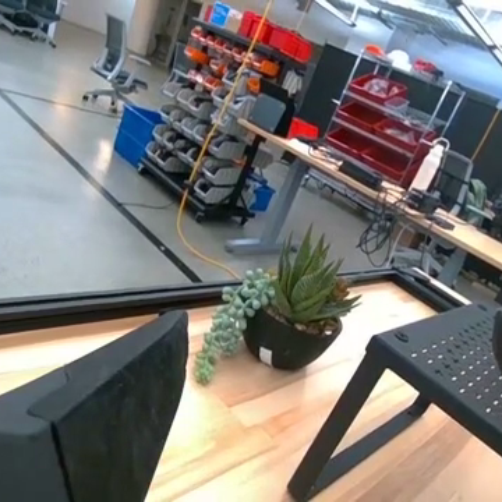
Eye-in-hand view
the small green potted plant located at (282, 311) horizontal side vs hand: left
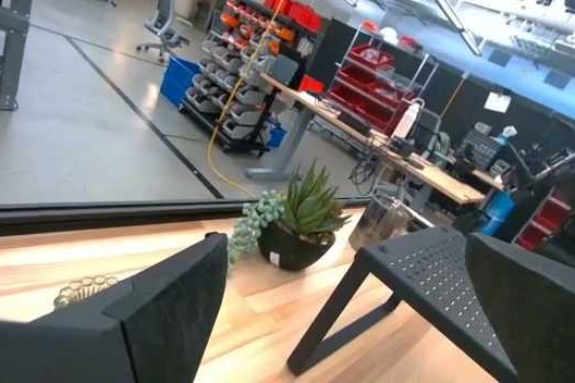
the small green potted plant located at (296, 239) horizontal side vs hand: left
